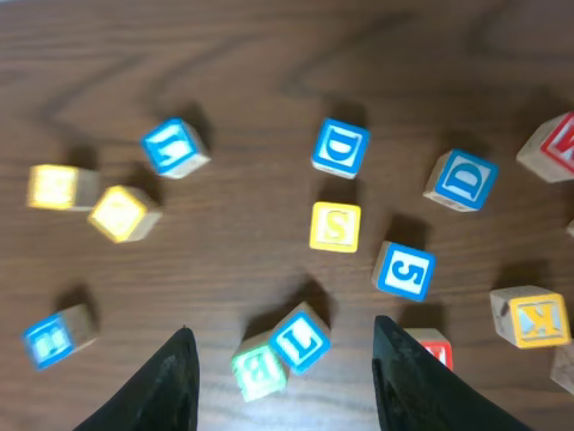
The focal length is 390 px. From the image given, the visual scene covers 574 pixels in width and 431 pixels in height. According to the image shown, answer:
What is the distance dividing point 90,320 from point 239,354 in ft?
0.42

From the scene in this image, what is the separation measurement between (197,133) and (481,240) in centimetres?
21.9

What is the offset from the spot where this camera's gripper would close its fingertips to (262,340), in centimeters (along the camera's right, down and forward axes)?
(-1.3, 5.0, 16.9)

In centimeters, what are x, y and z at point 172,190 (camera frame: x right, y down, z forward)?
(-8.8, -1.9, 29.4)

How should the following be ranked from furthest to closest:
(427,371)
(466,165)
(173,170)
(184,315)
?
1. (184,315)
2. (173,170)
3. (466,165)
4. (427,371)

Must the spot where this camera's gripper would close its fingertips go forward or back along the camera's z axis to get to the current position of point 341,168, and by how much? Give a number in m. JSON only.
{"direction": "forward", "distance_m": 0.157}

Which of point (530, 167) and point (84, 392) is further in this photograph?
point (84, 392)

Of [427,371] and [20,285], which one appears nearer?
[427,371]

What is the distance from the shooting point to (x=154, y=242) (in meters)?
0.29

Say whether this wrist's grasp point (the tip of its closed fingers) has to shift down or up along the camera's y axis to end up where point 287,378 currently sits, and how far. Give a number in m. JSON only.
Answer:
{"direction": "down", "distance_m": 0.074}

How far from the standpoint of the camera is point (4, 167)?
1.012 ft

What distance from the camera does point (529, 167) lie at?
0.884 ft

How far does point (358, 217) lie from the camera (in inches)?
9.89

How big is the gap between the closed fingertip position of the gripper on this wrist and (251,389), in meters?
0.18

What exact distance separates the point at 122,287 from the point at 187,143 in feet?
0.41

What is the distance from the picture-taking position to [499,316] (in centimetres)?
26.1

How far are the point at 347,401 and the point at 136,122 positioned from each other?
261 mm

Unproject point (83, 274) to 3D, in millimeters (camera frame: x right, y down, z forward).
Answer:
(-161, 47, 300)

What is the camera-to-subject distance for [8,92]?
0.31 metres

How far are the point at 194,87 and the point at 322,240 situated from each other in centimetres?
15.4

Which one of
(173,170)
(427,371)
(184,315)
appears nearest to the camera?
(427,371)

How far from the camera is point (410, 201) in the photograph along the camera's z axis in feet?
0.91

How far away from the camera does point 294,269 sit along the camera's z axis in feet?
0.93

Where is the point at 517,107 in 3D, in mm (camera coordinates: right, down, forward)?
(161, -76, 275)

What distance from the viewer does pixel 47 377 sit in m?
0.30

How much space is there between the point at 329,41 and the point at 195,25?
10.4cm
